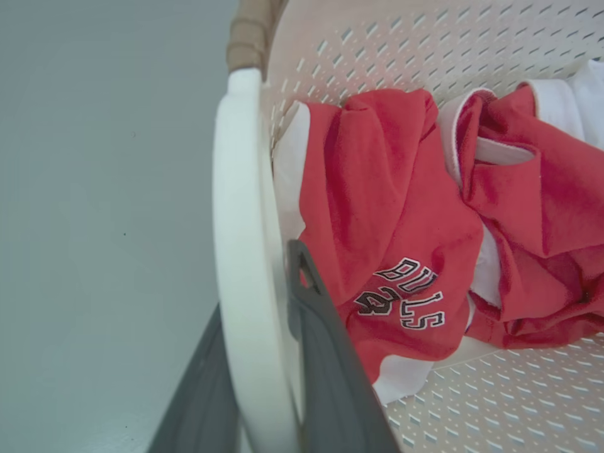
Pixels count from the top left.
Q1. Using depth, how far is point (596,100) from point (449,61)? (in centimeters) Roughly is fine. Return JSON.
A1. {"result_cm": 9}

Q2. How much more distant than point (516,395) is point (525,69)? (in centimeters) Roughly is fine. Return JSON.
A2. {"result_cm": 3}

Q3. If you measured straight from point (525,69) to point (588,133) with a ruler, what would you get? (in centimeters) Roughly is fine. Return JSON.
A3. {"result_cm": 5}

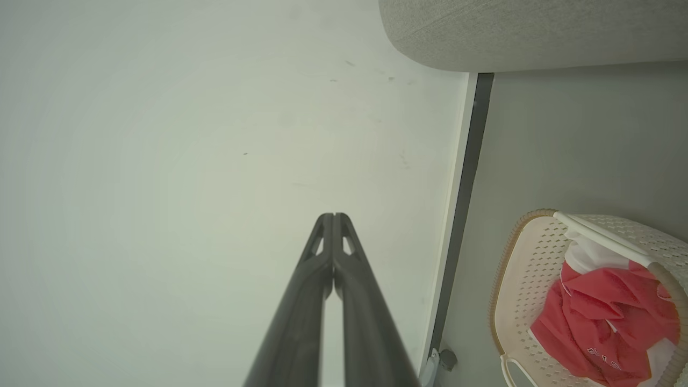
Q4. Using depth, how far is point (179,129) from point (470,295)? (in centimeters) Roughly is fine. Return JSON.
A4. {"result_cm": 85}

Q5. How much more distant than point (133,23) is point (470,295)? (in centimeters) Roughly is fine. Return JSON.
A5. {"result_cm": 28}

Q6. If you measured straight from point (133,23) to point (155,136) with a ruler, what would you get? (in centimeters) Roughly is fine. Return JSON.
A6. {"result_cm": 21}

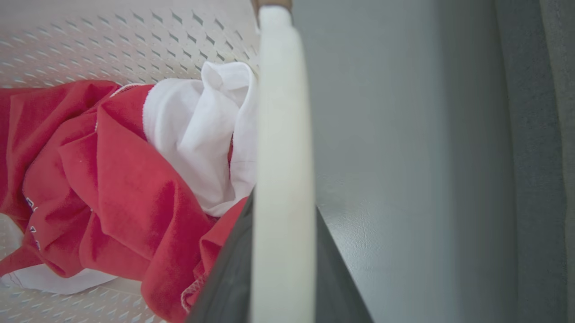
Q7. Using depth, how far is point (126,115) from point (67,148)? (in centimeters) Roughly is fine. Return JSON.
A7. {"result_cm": 4}

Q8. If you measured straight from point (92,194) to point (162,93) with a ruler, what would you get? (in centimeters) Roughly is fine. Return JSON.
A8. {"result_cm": 8}

